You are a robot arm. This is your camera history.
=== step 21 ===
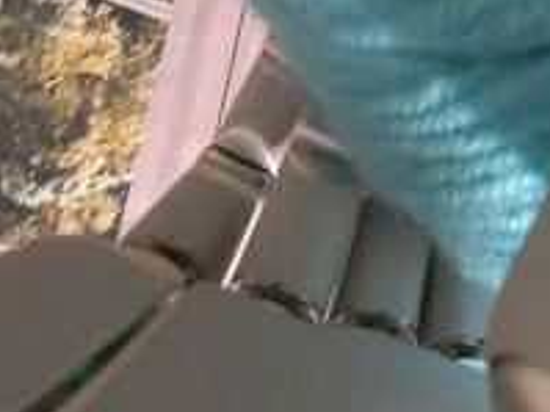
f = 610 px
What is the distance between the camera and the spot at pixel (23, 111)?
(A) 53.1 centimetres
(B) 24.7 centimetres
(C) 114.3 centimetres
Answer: A
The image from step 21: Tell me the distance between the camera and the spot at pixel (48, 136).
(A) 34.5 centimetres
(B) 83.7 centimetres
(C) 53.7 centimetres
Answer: C
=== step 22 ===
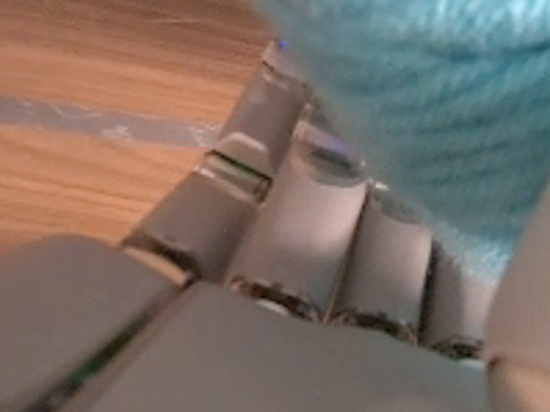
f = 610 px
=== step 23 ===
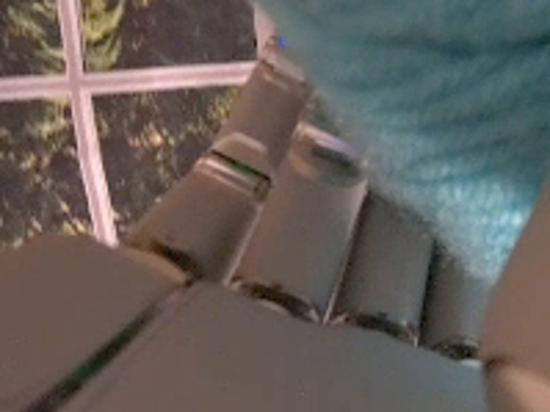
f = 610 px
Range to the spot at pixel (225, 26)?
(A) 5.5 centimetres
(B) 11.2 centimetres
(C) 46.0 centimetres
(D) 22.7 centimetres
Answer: C
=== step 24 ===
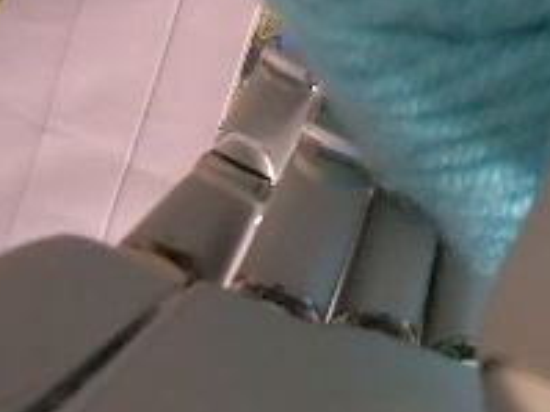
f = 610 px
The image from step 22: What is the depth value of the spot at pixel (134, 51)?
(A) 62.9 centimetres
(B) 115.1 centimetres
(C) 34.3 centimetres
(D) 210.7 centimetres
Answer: C
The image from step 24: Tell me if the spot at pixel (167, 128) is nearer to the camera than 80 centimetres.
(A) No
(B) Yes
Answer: B
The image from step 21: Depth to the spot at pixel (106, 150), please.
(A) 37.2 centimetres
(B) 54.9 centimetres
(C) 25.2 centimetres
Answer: B
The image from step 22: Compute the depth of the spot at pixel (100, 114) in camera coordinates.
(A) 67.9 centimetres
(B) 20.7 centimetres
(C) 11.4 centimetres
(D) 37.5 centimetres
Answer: D
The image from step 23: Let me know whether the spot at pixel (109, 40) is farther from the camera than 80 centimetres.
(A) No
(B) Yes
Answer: A
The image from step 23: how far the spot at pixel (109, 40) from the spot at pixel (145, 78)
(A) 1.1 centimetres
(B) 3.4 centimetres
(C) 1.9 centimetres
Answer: B
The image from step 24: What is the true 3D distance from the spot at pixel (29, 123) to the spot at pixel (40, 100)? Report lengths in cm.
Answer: 1.6 centimetres.
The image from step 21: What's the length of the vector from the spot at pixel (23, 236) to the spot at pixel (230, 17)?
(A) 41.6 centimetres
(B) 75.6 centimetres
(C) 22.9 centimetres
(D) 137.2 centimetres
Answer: C
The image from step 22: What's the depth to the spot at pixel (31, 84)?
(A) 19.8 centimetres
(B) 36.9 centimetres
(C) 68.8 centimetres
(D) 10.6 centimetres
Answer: B
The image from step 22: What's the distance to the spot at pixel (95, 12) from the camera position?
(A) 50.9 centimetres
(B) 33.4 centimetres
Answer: B
